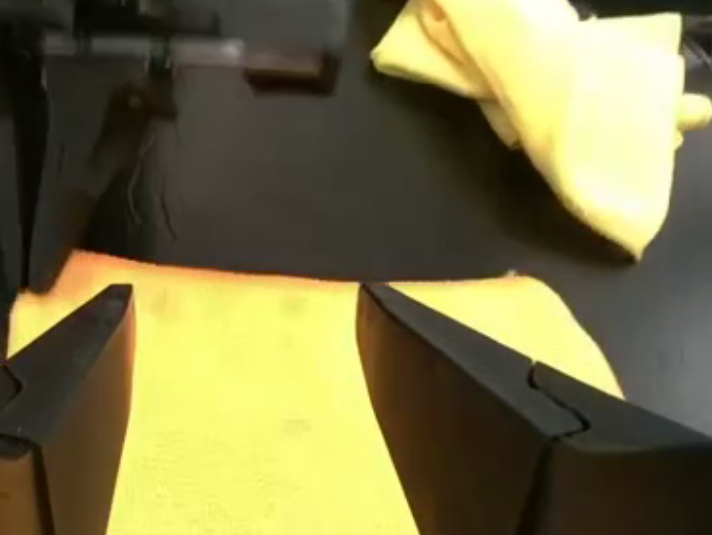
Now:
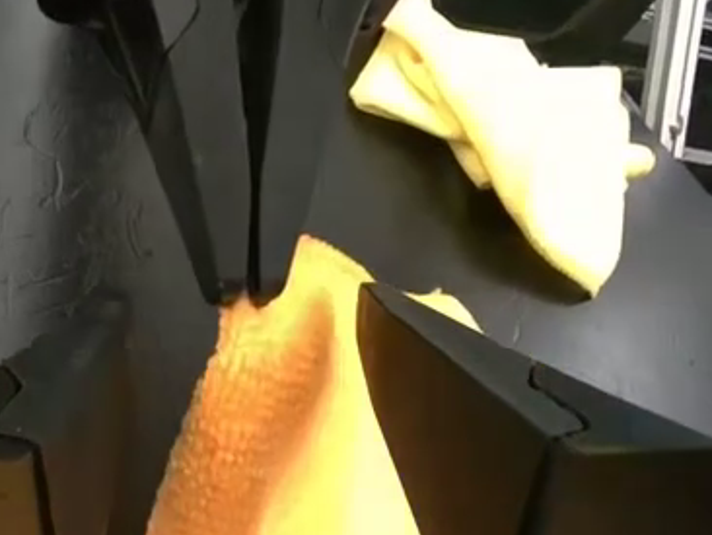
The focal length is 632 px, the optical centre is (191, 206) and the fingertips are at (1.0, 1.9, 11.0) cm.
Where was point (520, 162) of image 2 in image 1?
[552, 120]
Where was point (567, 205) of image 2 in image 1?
[606, 163]
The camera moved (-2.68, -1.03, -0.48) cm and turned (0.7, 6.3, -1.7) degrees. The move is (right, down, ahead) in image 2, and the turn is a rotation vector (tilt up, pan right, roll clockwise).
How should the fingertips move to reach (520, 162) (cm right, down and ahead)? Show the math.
In image 1: (552, 120)
Lens distortion: small
Corrected for the turn = (552, 120) rotated by (-0.7, -6.3, 1.7) degrees = (467, 141)
Parallax in x = 467 - 520 = -53 px
Pixels from centre = 467 - 191 = 276 px
Depth = (focal length · move right - pixels from centre · move ahead) / parallax = (632 · (-2.68) - 276 · (-0.48)) / (-53) = (-1693.76 - (-132.48)) / (-53) = -1561.28 / (-53) = 29.5 cm
Right of the camera = (x - centre x) · depth / focal length = (520 - 191) · 29.5 / 632 = 15.4 cm
Down from the camera = (y - centre y) · depth / focal length = (162 - 206) · 29.5 / 632 = -2.1 cm
Offset = (right, down, depth) - fingertips = (15.4, -2.1, 29.5) - (1.0, 1.9, 11.0) = (14.4, -4.0, 18.5) cm
Between the fingers? no
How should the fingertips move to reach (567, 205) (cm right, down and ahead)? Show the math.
In image 1: (606, 163)
Lens distortion: small
Corrected for the turn = (606, 163) rotated by (-0.7, -6.3, 1.7) degrees = (514, 184)
Parallax in x = 514 - 567 = -53 px
Pixels from centre = 514 - 191 = 323 px
Depth = (focal length · move right - pixels from centre · move ahead) / parallax = (632 · (-2.68) - 323 · (-0.48)) / (-53) = (-1693.76 - (-155.04)) / (-53) = -1538.72 / (-53) = 29.0 cm
Right of the camera ≈ 17.4 cm
Down from the camera ≈ 0.0 cm
Offset = (right, down, depth) - fingertips = (17.4, 0.0, 29.0) - (1.0, 1.9, 11.0) = (16.4, -1.9, 18.0) cm
Between the fingers? no
